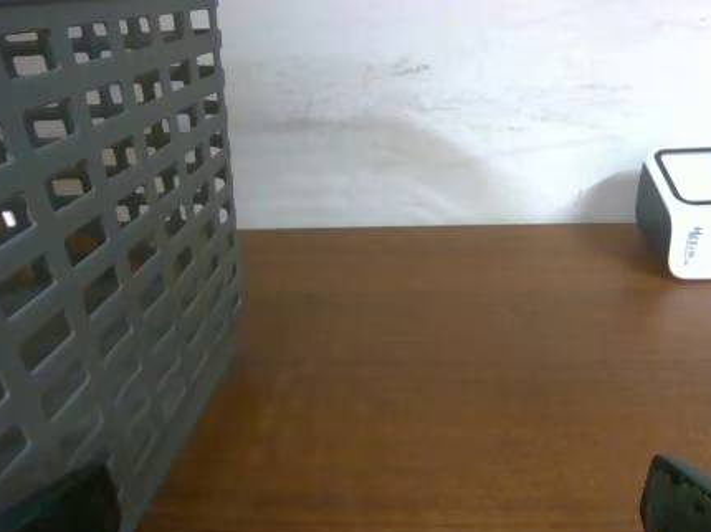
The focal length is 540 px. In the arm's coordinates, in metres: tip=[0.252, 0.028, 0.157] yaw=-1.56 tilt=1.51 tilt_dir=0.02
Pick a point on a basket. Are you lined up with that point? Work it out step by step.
Basket: pixel (35, 283)
Where the gripper would land, going straight down: below the picture
Offset right in the picture ≈ -0.127 m
Offset up in the picture ≈ 0.103 m
Picture right, in the arm's axes = (cos(yaw), sin(yaw)) = (cos(-1.56), sin(-1.56)) = (0.011, -1.000)
Picture up, in the arm's axes = (-sin(yaw), cos(yaw)) = (1.000, 0.011)
Move = offset right × picture right + offset up × picture up = -0.127 × (0.011, -1.000) + 0.103 × (1.000, 0.011) = (0.102, 0.128) m
Target = tip + move = (0.252, 0.028) + (0.102, 0.128) = (0.354, 0.156) m
Distance to move = √(0.102² + 0.128²) = 0.164 m
Lined up (within 0.02 m)? 0.164 ≥ 0.02, so no
